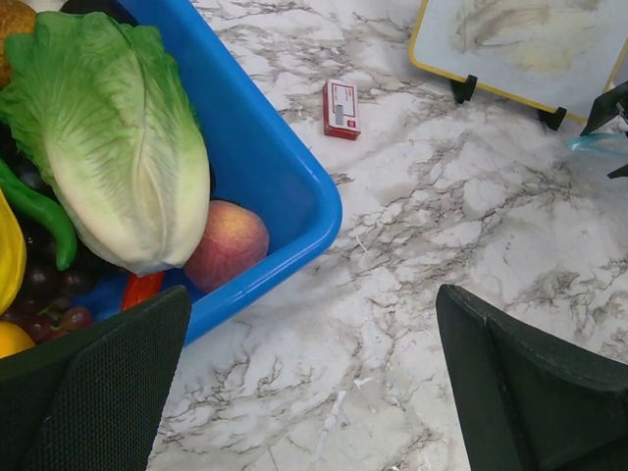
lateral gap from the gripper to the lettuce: left by 0.14 m
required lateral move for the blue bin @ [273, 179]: left
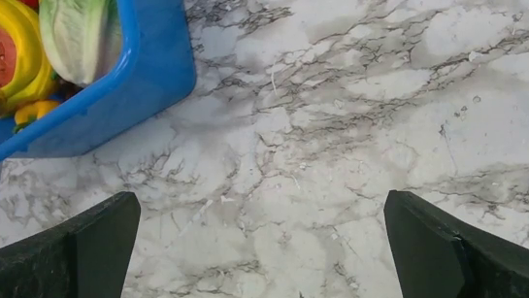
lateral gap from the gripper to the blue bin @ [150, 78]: left by 0.12 m
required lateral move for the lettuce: left
